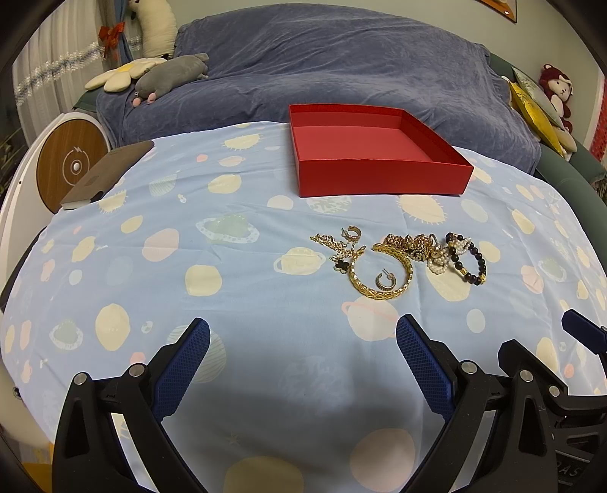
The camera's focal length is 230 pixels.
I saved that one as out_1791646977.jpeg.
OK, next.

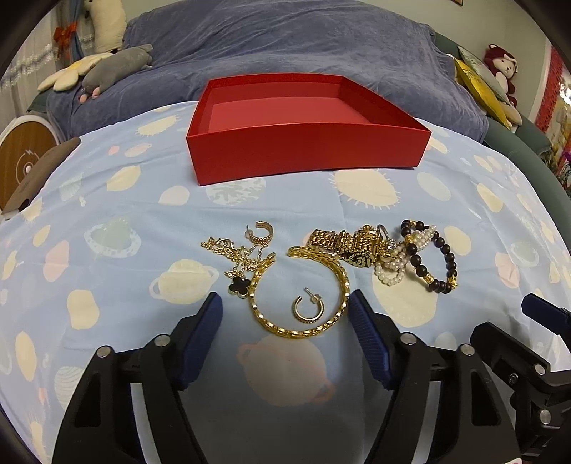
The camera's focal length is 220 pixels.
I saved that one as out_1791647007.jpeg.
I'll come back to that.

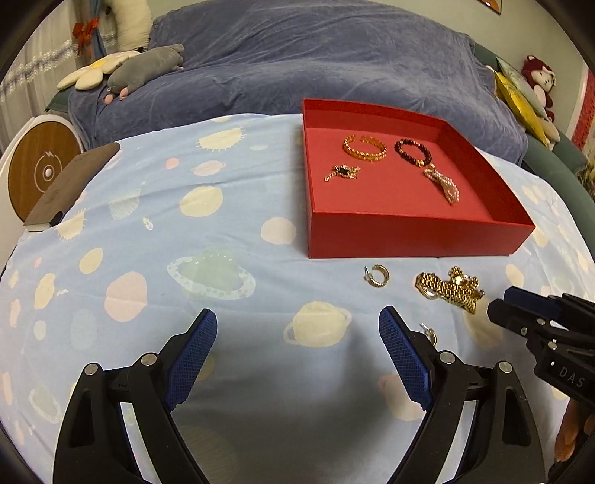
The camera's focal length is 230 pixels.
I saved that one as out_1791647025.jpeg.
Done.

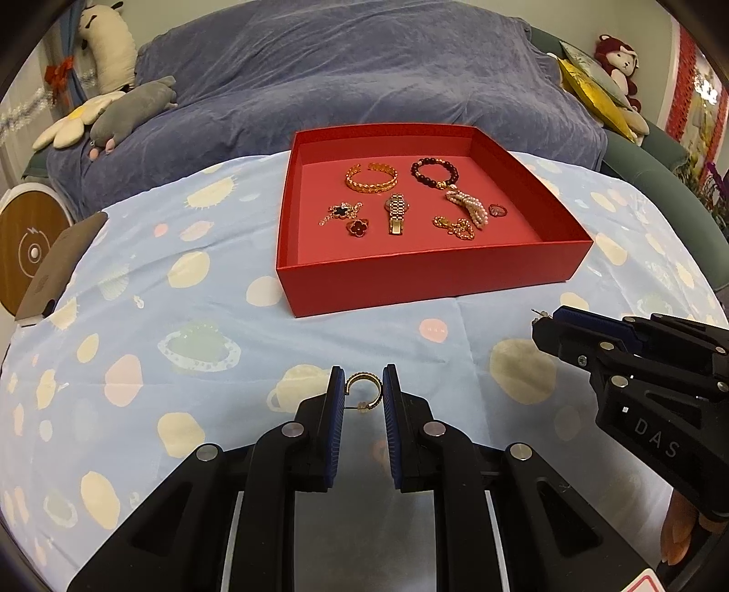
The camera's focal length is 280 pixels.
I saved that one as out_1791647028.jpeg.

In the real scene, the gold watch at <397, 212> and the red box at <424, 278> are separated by 9.7 centimetres, point to point.
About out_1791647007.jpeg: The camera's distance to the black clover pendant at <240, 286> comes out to 12.6 centimetres.
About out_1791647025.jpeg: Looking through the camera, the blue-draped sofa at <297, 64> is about 69.7 centimetres away.
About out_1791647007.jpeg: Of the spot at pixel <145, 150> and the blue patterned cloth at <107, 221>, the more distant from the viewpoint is the spot at pixel <145, 150>.
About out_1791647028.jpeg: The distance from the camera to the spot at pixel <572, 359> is 10.2 centimetres.
